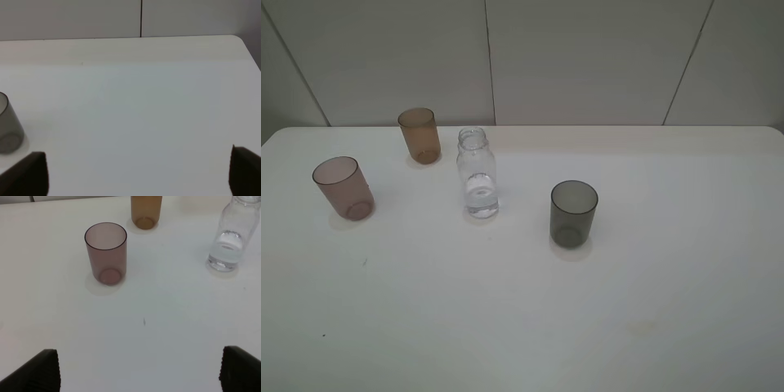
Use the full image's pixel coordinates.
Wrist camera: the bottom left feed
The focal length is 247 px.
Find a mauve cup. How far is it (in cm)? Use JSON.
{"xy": [106, 253], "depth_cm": 37.6}
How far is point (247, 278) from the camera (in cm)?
45.1
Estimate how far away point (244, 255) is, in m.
0.490
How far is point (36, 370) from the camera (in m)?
0.094
